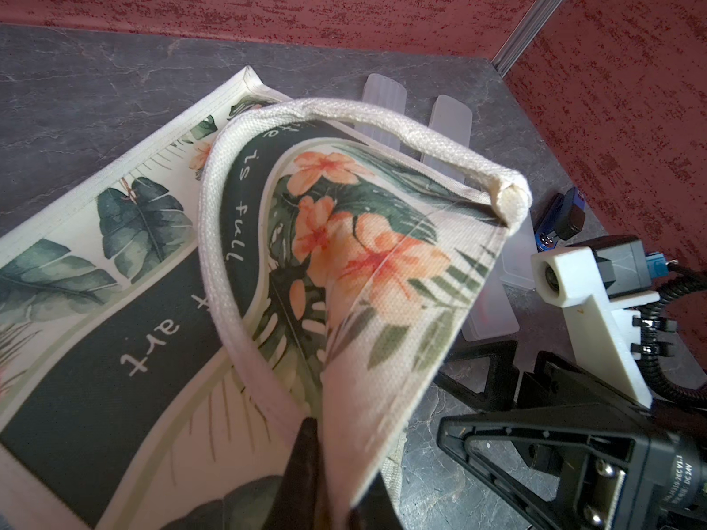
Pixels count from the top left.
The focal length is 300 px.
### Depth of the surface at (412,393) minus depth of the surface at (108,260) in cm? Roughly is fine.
-14 centimetres

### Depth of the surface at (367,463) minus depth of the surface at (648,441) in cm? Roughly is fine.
-7 centimetres

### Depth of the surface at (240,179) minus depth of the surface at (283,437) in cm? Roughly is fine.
7 centimetres

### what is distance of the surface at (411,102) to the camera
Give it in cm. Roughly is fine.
56 centimetres

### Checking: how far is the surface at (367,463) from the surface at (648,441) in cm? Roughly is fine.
14 centimetres

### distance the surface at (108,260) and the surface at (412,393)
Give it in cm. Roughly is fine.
25 centimetres

